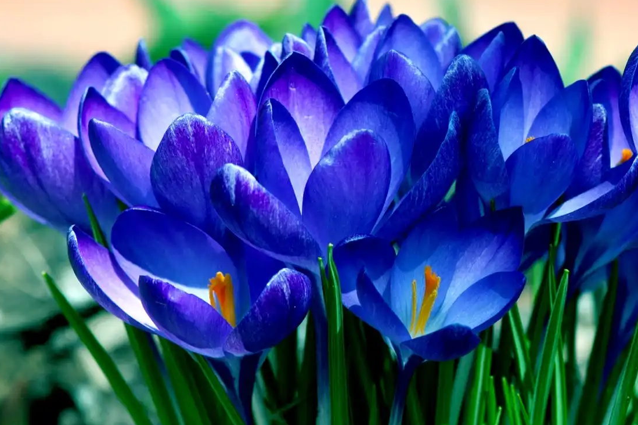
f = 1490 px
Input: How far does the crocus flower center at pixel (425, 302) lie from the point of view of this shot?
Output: It's about 29.5 centimeters away.
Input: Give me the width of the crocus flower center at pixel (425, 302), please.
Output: Around 0.4 centimeters across.
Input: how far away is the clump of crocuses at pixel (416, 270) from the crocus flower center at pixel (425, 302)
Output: Just about 0.7 centimeters.
